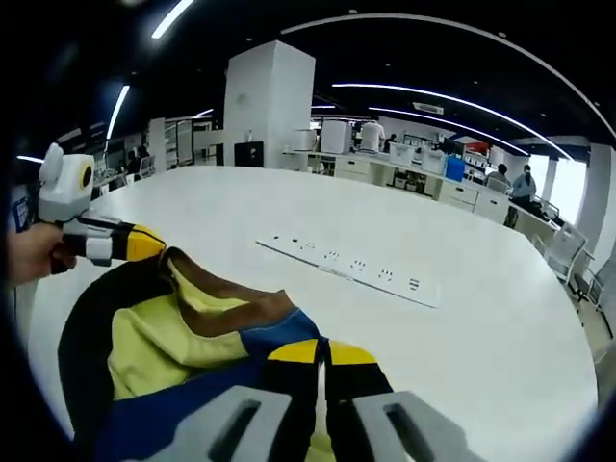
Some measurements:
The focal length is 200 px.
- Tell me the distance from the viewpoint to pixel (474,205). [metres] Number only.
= 1.5
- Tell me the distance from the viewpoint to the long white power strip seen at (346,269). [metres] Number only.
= 0.3
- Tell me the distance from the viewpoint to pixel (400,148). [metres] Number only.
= 1.8
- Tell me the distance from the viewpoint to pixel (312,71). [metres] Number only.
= 2.4
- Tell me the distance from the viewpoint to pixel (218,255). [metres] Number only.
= 0.3
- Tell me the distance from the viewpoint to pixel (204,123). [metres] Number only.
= 5.0
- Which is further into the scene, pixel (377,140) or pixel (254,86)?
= pixel (377,140)
